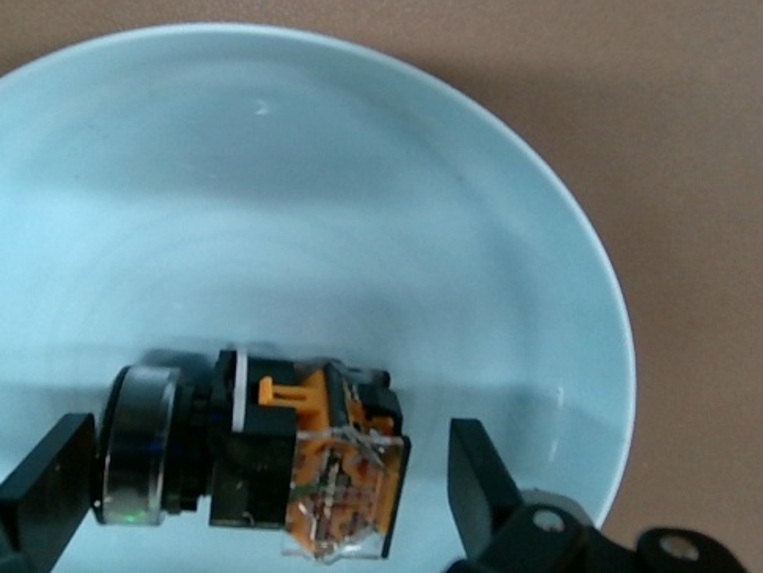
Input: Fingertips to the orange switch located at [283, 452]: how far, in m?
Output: 0.036 m
